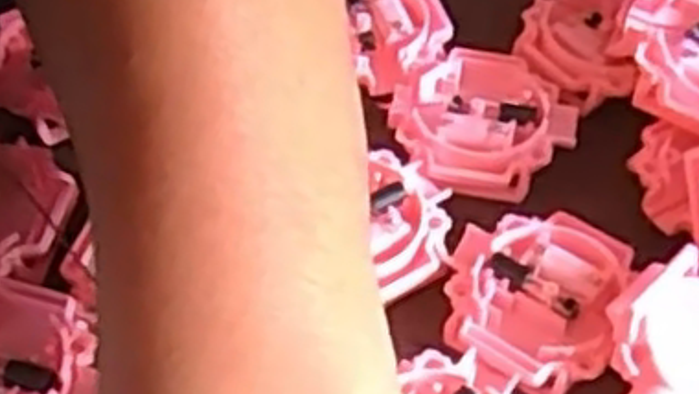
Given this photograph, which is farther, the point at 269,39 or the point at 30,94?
the point at 30,94

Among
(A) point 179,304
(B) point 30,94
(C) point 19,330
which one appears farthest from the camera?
(B) point 30,94

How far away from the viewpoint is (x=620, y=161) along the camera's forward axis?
35.6 centimetres

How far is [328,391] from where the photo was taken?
217 millimetres

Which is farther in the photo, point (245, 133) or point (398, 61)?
point (398, 61)

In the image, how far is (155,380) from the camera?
21.4cm

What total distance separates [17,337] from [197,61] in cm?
10.8

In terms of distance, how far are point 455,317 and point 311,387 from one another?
10.2 centimetres

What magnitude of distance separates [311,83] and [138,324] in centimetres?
6.7

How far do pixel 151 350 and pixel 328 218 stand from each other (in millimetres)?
46

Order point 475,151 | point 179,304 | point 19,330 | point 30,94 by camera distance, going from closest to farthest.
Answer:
point 179,304
point 19,330
point 475,151
point 30,94

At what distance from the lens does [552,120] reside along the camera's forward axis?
0.35m

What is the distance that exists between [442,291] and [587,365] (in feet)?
0.14

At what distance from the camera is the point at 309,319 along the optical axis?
0.22 metres

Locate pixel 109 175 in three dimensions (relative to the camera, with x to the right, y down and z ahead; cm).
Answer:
(-5.1, -0.4, 25.0)

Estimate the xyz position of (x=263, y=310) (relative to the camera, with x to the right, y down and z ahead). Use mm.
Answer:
(-16, 21, 221)

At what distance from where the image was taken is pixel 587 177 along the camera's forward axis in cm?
35.4

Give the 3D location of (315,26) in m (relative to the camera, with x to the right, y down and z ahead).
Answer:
(-0.008, -0.038, 0.264)

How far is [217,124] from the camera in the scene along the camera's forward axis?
236mm

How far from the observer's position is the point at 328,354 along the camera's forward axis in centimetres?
22.1

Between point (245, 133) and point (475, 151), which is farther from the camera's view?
point (475, 151)

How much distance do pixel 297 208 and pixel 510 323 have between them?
3.92 inches

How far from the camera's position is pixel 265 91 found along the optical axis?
0.24m
